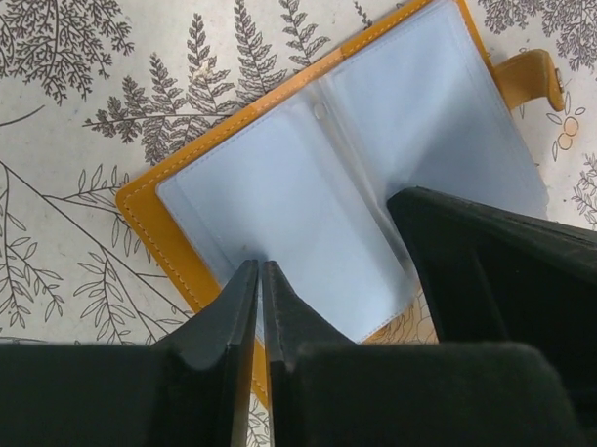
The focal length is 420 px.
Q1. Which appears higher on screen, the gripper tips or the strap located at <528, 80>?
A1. The strap located at <528, 80>

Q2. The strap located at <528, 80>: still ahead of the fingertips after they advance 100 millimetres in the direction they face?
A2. No

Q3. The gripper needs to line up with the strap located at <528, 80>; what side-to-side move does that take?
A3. 105 millimetres to the right

